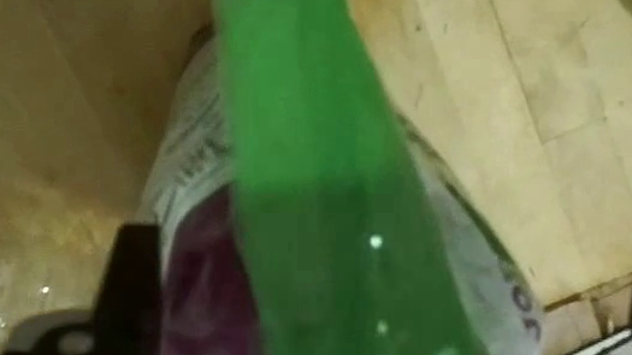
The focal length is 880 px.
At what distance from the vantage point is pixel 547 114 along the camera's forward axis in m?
0.319

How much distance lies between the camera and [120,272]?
13.5cm

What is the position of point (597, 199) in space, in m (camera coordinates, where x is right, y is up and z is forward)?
(0.101, -0.008, 0.331)

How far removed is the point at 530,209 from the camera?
0.330m

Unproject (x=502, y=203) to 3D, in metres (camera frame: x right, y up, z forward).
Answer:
(0.067, -0.010, 0.328)

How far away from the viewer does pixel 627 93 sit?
31.9cm

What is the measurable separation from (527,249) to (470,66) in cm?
7.3

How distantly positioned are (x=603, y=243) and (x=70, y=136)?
19.8 centimetres

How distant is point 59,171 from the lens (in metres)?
0.307

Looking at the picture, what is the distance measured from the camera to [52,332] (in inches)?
4.48

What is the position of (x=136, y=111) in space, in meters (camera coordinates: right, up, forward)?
(-0.063, 0.023, 0.303)

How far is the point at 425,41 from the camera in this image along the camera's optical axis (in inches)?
12.08

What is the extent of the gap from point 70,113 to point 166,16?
0.048m

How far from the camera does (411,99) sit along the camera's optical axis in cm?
31.2

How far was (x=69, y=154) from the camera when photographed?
0.305 metres
